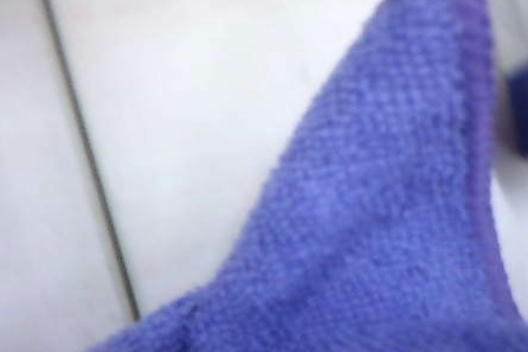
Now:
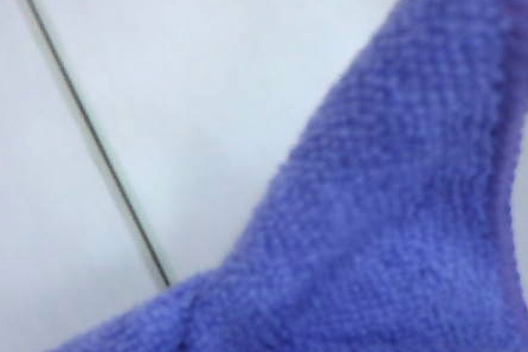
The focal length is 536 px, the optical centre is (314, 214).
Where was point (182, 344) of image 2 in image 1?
moved
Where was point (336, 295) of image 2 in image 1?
moved
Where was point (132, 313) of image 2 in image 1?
moved
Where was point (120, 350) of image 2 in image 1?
moved
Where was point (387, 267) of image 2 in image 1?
moved
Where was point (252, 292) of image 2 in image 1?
moved
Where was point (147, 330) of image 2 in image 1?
moved
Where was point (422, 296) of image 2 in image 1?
moved
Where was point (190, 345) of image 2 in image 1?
moved
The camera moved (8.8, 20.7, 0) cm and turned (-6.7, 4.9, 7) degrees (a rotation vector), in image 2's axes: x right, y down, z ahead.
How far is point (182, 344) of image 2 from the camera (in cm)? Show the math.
Match in image 1: it moved, so can't triangulate
Estimated depth ≈ 9.3 cm
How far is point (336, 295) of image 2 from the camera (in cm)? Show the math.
Match in image 1: it moved, so can't triangulate
Estimated depth ≈ 10.0 cm
